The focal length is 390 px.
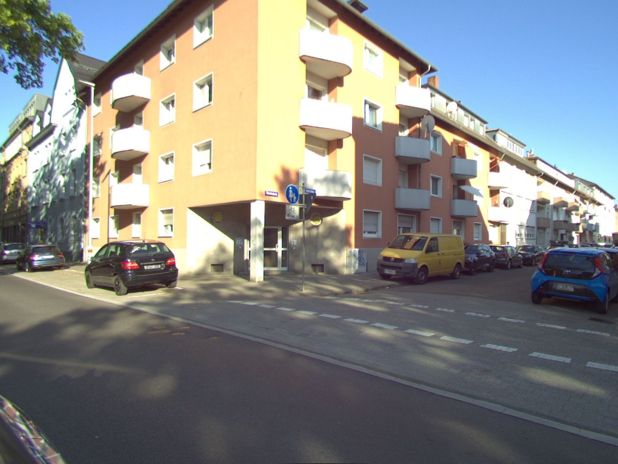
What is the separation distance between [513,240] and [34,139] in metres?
46.7

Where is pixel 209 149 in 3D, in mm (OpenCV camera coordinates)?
(-4254, -3434, 16749)

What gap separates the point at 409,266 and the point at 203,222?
9264mm

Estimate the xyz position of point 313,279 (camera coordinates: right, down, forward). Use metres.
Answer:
(0.22, 1.88, 15.73)

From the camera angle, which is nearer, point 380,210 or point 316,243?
point 316,243

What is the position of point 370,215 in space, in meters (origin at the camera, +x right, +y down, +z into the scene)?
(3.15, -0.83, 19.41)

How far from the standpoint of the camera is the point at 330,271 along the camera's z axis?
57.4ft

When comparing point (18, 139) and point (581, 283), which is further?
point (18, 139)

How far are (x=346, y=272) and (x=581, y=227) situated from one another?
55621mm

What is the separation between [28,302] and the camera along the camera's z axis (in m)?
10.6

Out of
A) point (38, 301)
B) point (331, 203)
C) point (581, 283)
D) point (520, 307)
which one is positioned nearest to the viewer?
point (581, 283)

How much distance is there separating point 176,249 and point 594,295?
15957mm

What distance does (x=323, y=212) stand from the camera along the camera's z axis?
17570 millimetres

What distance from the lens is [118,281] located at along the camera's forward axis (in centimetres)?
1170

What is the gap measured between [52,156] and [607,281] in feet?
134

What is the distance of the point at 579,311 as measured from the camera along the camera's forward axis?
9061 mm

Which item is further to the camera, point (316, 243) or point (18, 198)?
point (18, 198)

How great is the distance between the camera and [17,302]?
10459mm

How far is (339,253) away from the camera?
57.5 ft

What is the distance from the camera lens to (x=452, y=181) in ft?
85.1

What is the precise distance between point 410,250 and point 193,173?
32.6 feet

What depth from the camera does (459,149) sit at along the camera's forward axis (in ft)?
91.2

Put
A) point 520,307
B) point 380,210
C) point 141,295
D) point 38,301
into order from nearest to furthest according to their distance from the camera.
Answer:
point 520,307 < point 38,301 < point 141,295 < point 380,210
